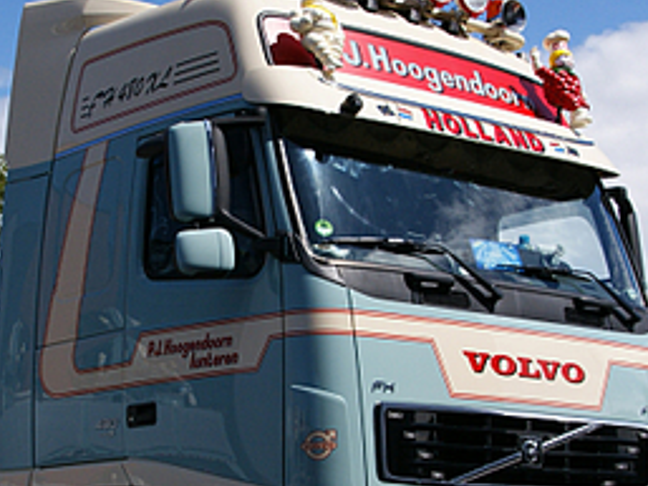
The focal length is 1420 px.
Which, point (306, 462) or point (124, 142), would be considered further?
point (124, 142)

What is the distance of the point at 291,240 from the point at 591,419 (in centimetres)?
178

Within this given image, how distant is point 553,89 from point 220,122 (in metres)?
2.25

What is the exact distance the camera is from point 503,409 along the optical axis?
656cm

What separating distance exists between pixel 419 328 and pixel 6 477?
111 inches

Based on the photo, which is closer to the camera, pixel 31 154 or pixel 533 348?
pixel 533 348

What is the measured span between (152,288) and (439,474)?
1.74 metres

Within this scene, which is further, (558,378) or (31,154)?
(31,154)

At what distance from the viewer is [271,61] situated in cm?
684

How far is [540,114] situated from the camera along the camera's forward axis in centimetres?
796

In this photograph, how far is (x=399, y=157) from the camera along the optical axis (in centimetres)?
699

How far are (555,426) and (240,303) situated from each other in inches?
63.5

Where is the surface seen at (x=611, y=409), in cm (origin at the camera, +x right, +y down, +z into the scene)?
(141, 82, 706)

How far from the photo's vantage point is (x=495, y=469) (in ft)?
21.2

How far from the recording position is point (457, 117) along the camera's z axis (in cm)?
735

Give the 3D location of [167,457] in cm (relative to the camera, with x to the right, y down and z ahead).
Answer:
(-75, 103, 677)

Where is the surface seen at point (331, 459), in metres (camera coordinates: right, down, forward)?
(0.03, 0.93, 6.07)

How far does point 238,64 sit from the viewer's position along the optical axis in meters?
6.88

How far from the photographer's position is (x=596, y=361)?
705cm

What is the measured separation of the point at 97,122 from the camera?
7.78 m

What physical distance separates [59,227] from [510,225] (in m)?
2.46
